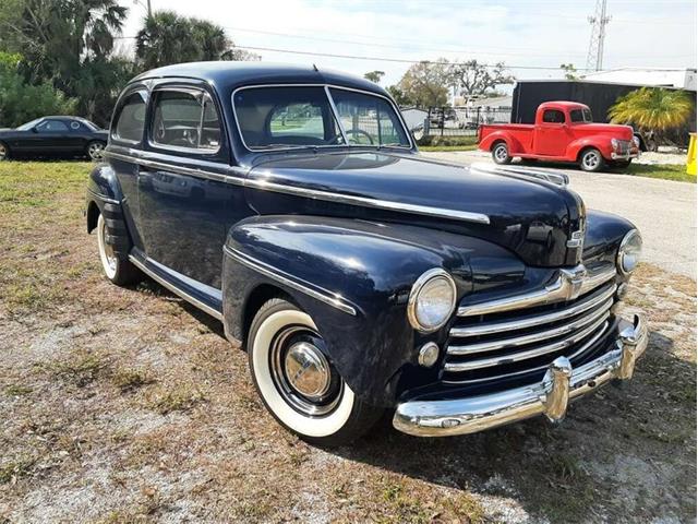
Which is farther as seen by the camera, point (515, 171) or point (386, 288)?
point (515, 171)

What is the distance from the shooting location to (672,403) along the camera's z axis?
3285 millimetres

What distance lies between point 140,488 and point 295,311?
3.23ft

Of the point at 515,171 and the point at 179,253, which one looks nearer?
the point at 515,171

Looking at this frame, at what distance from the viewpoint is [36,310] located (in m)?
4.34

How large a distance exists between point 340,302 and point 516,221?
35.3 inches

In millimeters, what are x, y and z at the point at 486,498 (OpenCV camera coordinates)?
(583, 997, 2449)

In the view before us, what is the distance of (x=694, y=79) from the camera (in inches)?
1092

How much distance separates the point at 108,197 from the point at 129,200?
32 cm

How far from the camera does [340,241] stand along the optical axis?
2.53 metres

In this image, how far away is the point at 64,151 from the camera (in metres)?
14.5

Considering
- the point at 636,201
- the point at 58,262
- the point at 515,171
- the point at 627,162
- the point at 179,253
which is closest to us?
the point at 515,171

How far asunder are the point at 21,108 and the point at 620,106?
21.8m

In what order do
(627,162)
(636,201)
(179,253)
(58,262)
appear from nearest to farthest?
(179,253) < (58,262) < (636,201) < (627,162)

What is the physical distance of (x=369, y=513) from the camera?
7.65 feet

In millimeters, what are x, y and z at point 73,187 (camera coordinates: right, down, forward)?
(-4856, -1317, 10227)

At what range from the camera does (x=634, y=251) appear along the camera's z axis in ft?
10.7

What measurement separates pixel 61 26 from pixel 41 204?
19.9 meters

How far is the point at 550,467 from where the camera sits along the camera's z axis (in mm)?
2670

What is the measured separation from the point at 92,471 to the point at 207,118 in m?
2.09

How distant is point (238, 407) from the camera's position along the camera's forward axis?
10.1ft

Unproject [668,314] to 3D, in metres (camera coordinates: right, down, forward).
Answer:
(2.55, 0.42, 4.64)

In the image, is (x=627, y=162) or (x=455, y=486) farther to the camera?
(x=627, y=162)
